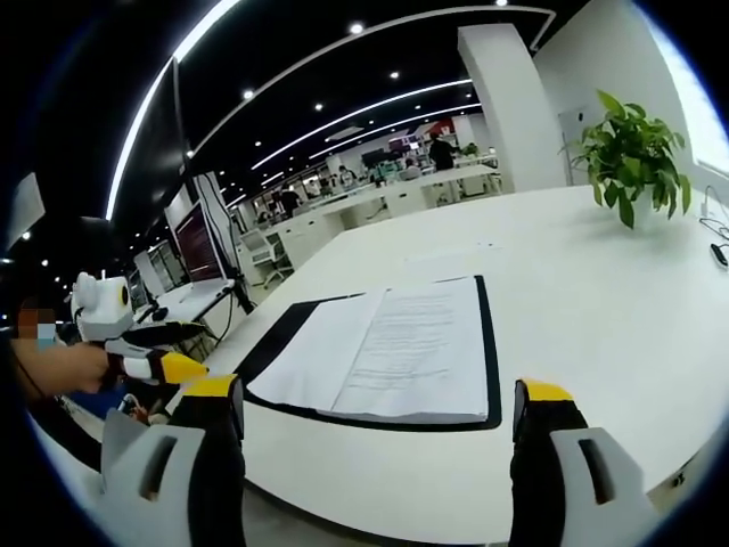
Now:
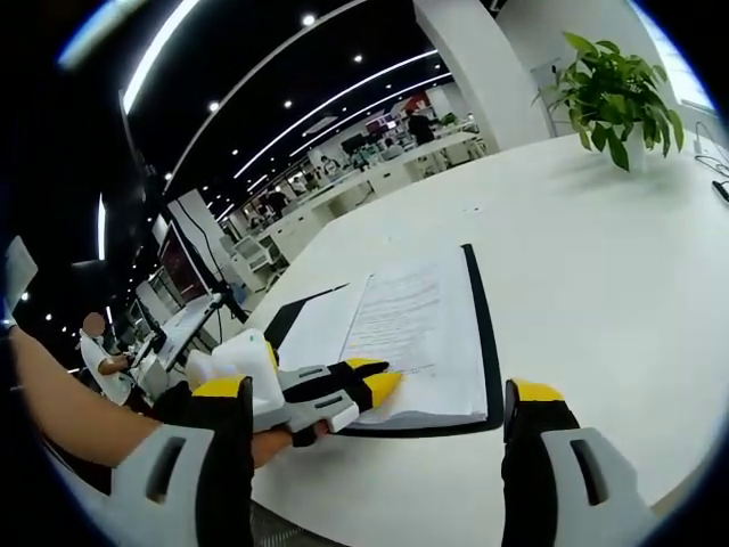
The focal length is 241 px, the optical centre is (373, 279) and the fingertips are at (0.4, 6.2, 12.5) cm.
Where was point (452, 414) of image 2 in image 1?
[459, 413]
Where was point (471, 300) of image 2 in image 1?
[479, 323]
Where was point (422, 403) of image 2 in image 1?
[430, 404]
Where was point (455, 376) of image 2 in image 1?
[461, 384]
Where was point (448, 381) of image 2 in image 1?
[455, 387]
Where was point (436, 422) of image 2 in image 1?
[443, 419]
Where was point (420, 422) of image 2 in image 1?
[428, 419]
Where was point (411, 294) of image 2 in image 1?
[426, 312]
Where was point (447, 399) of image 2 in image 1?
[452, 401]
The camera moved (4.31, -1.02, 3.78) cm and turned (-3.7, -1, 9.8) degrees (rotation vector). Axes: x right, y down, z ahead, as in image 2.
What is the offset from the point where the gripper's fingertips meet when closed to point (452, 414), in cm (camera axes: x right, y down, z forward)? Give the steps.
Same point in image 1: (459, 413)
Lens distortion: large, but it has little effect on this depth
Corrected for the turn = (459, 413) rotated by (3.7, 1, -9.8) degrees = (481, 378)
Disparity in y = 378 - 414 = -36 px
Pixels from centre = 378 - 279 = 99 px
Depth = (focal length × move down - pixels from centre × move ahead) / disparity = (241 × (-1.02) - 99 × 3.78) / (-36) = (-245.82 - 374.22) / (-36) = -620.04 / (-36) = 17.2 cm
Right of the camera ≈ 6.6 cm
Down from the camera ≈ 11.3 cm
Offset = (right, down, depth) - fingertips = (6.6, 11.3, 17.2) - (0.4, 6.2, 12.5) = (6.2, 5.1, 4.7) cm
Would closing now pinch that exact spot? no
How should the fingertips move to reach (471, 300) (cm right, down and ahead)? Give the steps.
Same point in image 1: (479, 323)
Lens distortion: too large to triangulate
Depth by eye ≈ 28.5 cm
Right of the camera ≈ 12.2 cm
Down from the camera ≈ 2.6 cm
Offset = (right, down, depth) - fingertips = (12.2, 2.6, 28.5) - (0.4, 6.2, 12.5) = (11.8, -3.6, 16.0) cm
Would closing now pinch that exact spot? no
